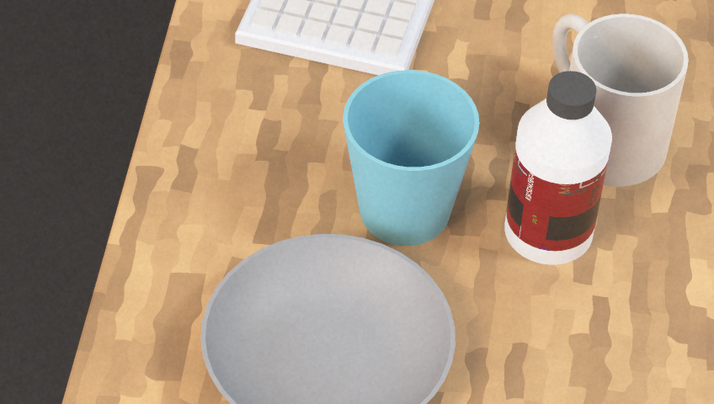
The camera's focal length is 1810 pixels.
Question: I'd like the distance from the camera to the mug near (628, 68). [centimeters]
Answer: roughly 127.8 cm

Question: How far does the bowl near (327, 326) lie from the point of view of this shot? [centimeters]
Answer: roughly 117.6 cm

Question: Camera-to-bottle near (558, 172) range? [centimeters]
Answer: roughly 114.6 cm

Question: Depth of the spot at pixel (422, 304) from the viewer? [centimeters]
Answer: roughly 117.1 cm

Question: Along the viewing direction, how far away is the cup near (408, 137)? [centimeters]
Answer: roughly 123.7 cm

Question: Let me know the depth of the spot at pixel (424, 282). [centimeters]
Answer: roughly 117.2 cm

